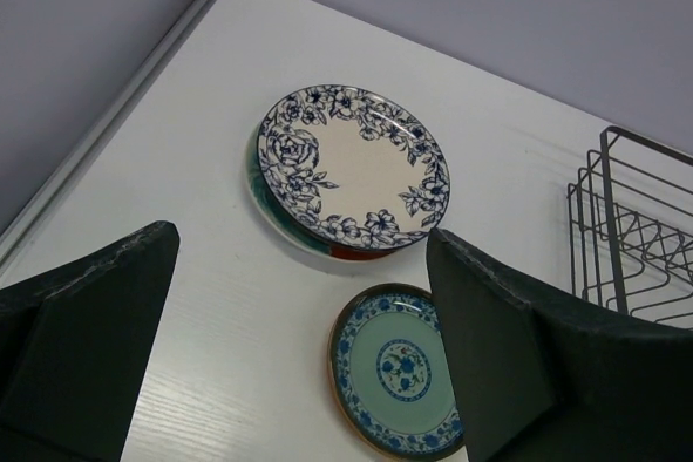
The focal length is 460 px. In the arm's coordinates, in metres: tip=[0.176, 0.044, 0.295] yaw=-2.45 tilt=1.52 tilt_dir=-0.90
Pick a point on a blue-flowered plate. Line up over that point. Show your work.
Blue-flowered plate: at (353, 165)
Where the gripper would land: (219, 405)
Offset right in the picture ≈ 0.112 m
Offset up in the picture ≈ 0.241 m
Picture right, in the arm's axes = (cos(yaw), sin(yaw)) = (cos(-2.45), sin(-2.45)) = (-0.770, -0.638)
Picture up, in the arm's axes = (-sin(yaw), cos(yaw)) = (0.638, -0.770)
Move = offset right × picture right + offset up × picture up = 0.112 × (-0.770, -0.638) + 0.241 × (0.638, -0.770) = (0.068, -0.257) m
Target = tip + move = (0.176, 0.044) + (0.068, -0.257) = (0.244, -0.213) m
Length of the move = √(0.068² + (-0.257)²) = 0.266 m
Lined up already (within 0.02 m)? 0.266 ≥ 0.02, so no
